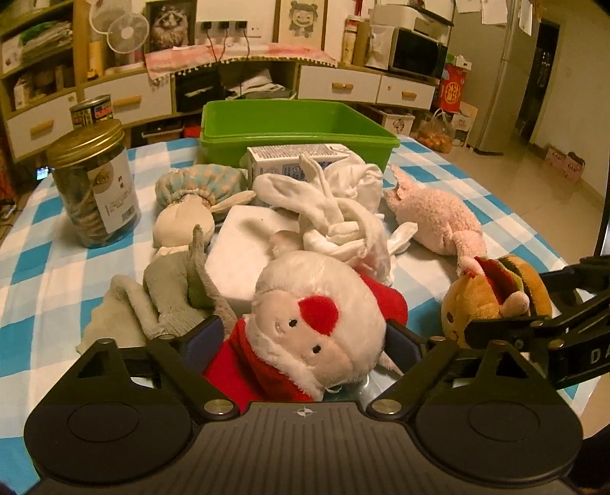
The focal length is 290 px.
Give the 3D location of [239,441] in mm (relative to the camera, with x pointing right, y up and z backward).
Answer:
(-13, -38, -49)

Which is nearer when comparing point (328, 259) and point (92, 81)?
point (328, 259)

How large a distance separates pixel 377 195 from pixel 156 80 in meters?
1.059

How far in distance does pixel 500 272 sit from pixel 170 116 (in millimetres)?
1187

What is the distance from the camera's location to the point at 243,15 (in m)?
0.977

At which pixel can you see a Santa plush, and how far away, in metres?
[320, 328], 0.123 metres

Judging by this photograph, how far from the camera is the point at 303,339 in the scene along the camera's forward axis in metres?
0.121

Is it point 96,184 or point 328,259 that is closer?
point 328,259

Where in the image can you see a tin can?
[92, 110]

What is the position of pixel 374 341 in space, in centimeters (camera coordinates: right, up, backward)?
(3.3, -4.0, -12.8)

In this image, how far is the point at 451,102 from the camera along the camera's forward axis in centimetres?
152.6

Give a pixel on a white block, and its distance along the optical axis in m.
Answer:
(244,251), 0.199 m

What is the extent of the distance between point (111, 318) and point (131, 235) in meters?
0.113

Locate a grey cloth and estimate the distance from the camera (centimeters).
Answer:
(164, 301), 13.6 centimeters

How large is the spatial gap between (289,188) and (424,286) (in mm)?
142

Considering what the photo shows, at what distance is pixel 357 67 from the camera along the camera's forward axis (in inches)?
47.46

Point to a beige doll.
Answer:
(187, 221)

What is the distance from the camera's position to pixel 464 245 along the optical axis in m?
0.227

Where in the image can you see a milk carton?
(294,160)

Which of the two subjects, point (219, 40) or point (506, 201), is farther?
point (506, 201)

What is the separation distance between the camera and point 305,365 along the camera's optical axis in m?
0.120

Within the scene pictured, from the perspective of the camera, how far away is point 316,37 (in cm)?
119.0

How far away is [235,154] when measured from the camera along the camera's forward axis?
11.35 inches
